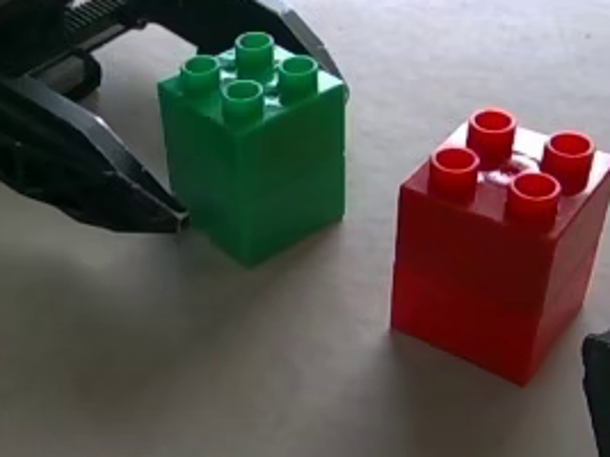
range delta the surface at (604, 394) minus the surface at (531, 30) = -20.8 cm
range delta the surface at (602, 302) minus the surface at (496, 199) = 3.0 cm
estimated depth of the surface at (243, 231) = 21.5 cm
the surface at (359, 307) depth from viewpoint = 20.9 cm
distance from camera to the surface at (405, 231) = 18.7 cm
